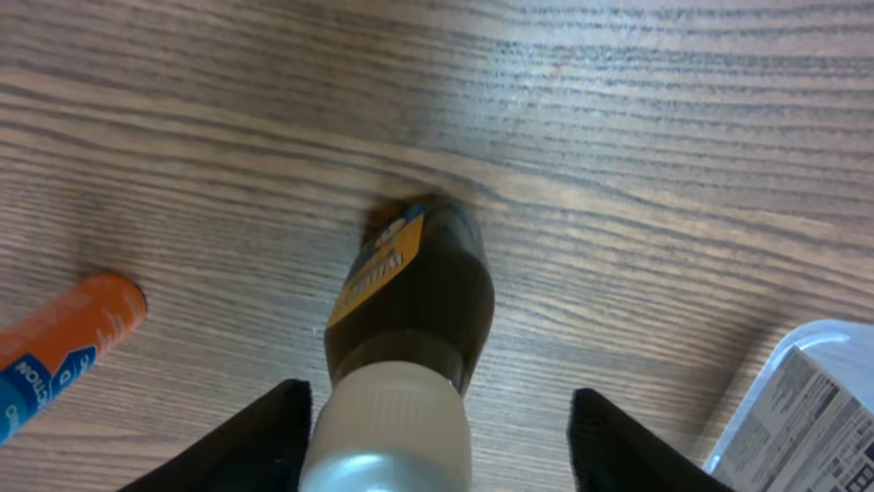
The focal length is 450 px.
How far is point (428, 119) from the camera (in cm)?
15.5
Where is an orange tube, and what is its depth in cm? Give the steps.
Position in the image: (52, 346)
Opposite edges: (28, 318), (79, 377)
Apparent span = √((79 − 28)² + (377 − 318)²) = 78 px
Physical span ≈ 2.6 cm
Depth = focal length × physical span / apparent span = 450 × 2.6 / 78 = 15.0 cm
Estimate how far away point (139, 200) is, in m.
0.168
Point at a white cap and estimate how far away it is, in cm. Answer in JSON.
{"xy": [389, 444], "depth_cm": 6.7}
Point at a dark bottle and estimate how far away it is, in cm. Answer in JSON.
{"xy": [411, 319], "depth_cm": 10.0}
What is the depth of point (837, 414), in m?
0.160
